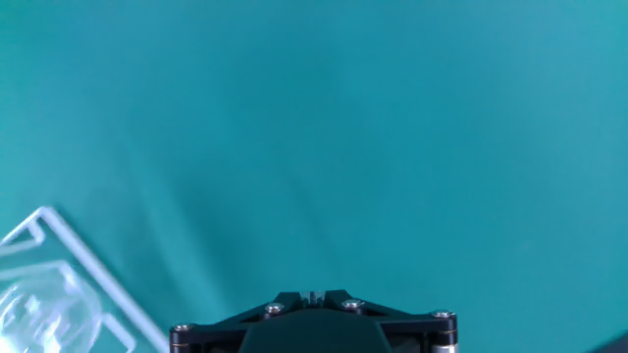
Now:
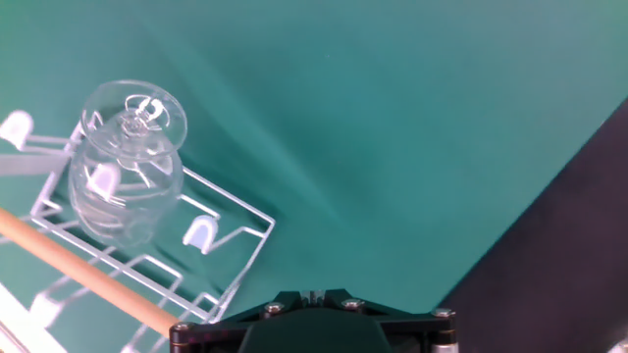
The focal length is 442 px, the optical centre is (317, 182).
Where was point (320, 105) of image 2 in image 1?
[265, 274]
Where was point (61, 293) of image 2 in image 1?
out of view
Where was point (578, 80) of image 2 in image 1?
[513, 339]
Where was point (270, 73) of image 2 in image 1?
[228, 228]
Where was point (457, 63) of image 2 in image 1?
[406, 282]
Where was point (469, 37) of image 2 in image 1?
[425, 263]
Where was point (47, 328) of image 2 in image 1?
out of view
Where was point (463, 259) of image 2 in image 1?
out of view
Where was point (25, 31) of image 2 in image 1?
[9, 105]
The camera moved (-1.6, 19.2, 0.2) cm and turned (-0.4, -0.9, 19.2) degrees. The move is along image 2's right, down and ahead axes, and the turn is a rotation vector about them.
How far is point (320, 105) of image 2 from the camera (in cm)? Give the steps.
Match in image 1: (265, 274)
Lens distortion: small
Corrected for the turn = (265, 274) rotated by (0.4, 0.9, -19.2) degrees = (304, 282)
Disparity in y = 282 - 105 = 177 px
Pixels from centre = 282 - 182 = 100 px
Depth = (focal length * move down - pixels from centre * move ahead) / disparity = (442 * 19.2 - 100 * 0.2) / 177 = (8486.4 - 20) / 177 = 8466.4 / 177 = 47.8 cm
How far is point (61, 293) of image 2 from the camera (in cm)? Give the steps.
Match in image 1: out of view, so can't triangulate
Estimated depth: about 50.0 cm
